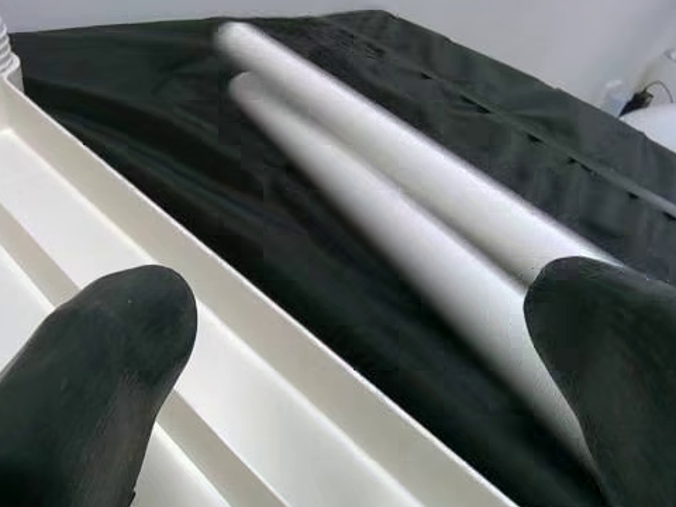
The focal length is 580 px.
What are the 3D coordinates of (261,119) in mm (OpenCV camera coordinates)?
(-56, -97, 411)

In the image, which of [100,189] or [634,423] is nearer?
[634,423]

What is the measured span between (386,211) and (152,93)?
0.743 ft

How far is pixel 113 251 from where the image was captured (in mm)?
268

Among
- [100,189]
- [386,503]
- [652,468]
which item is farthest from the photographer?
[100,189]

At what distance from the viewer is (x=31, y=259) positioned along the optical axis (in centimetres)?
26.2

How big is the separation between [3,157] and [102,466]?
30.3 centimetres

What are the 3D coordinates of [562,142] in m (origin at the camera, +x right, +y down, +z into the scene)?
(0.190, -0.094, 0.489)

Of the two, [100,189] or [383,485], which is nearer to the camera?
[383,485]

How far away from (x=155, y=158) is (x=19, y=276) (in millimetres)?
137

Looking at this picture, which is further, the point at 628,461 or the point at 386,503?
the point at 386,503

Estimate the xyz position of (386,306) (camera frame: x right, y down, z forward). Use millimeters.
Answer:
(25, 28, 297)

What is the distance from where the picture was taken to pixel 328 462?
21.1 centimetres

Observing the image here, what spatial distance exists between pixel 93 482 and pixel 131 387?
0.013 m

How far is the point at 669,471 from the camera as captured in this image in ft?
0.224

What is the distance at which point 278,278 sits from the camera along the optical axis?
1.003ft

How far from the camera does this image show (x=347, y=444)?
0.217 m

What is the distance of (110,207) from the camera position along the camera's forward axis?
11.06 inches

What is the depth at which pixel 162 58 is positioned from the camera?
47.4 centimetres

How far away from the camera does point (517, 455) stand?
23.7 centimetres

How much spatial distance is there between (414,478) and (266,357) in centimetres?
7.6

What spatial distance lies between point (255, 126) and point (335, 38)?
224mm

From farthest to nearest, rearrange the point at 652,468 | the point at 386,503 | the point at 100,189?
the point at 100,189, the point at 386,503, the point at 652,468
